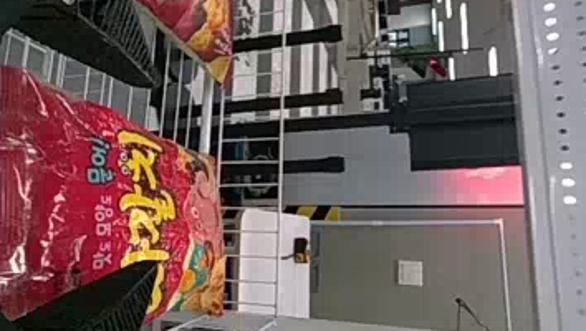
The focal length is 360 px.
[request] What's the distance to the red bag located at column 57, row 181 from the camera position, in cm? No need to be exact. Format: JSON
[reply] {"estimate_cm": 20}
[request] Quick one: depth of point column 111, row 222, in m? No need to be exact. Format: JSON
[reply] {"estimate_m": 0.22}
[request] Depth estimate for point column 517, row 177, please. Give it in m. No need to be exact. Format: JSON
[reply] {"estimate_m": 1.80}
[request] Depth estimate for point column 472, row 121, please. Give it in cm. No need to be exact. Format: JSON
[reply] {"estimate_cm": 125}
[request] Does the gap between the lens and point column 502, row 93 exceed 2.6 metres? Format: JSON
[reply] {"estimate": false}
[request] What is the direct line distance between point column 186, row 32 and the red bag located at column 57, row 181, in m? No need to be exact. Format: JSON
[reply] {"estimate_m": 0.19}
